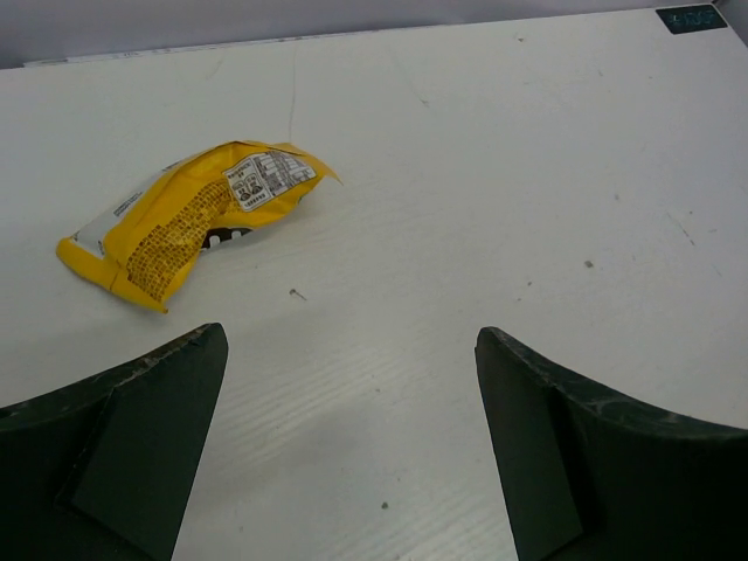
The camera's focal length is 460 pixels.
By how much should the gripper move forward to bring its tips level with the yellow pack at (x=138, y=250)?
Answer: About 58 millimetres.
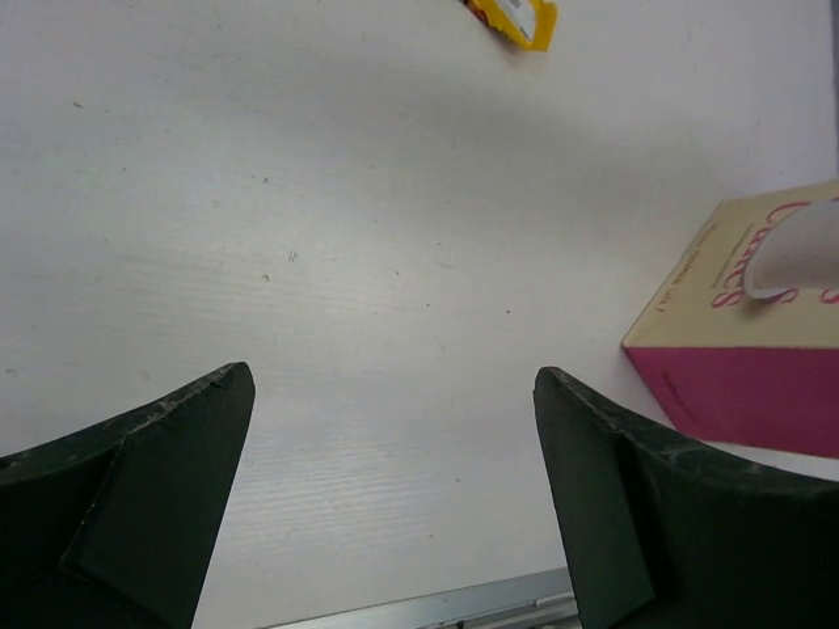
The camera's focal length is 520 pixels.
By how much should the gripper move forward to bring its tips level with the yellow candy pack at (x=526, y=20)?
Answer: About 311 millimetres.
